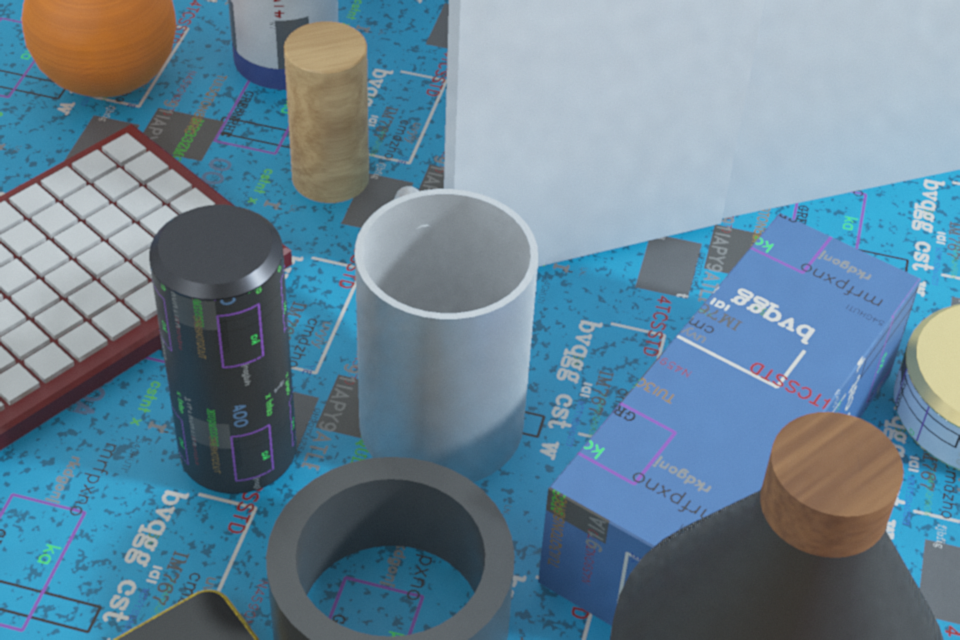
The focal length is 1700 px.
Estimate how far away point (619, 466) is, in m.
0.691
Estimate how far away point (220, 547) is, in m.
0.739
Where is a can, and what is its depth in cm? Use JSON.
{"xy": [226, 345], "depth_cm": 68.2}
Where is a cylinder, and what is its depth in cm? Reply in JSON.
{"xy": [328, 111], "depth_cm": 84.1}
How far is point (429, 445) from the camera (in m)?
0.744
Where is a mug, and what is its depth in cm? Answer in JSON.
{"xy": [444, 360], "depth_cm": 70.2}
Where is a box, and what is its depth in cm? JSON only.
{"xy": [724, 403], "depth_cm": 71.5}
